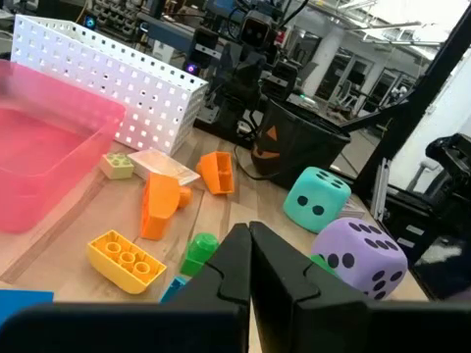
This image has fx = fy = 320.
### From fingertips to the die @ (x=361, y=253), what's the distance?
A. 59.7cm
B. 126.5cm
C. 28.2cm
C.

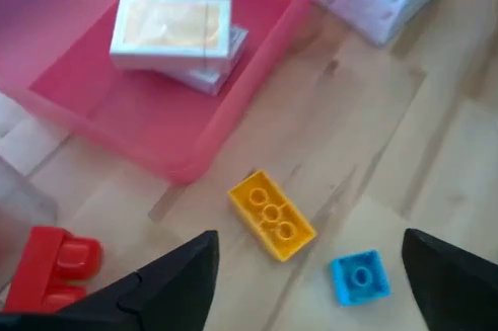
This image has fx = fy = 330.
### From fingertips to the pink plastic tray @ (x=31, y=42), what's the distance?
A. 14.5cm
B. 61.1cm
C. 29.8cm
C.

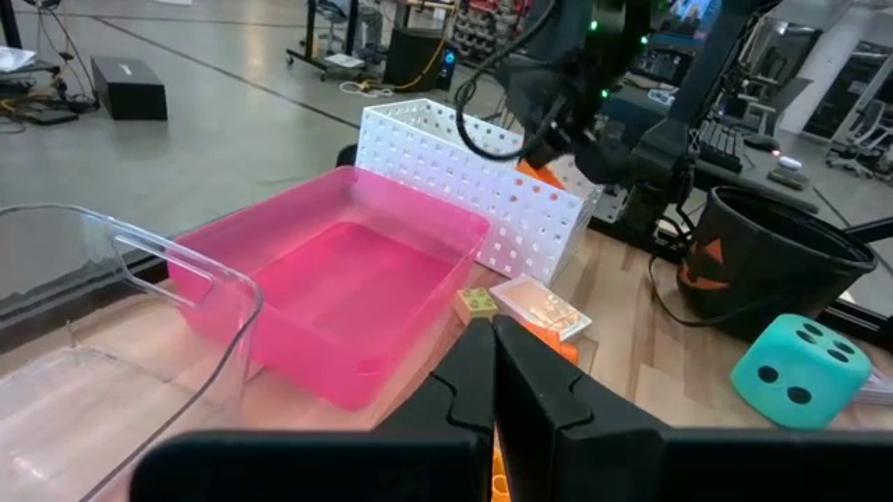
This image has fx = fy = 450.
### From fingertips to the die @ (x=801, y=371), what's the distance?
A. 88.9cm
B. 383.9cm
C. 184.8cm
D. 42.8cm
D.

